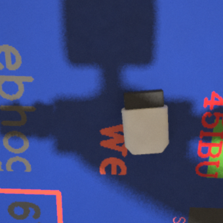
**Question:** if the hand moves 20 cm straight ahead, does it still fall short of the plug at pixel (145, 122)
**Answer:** No.

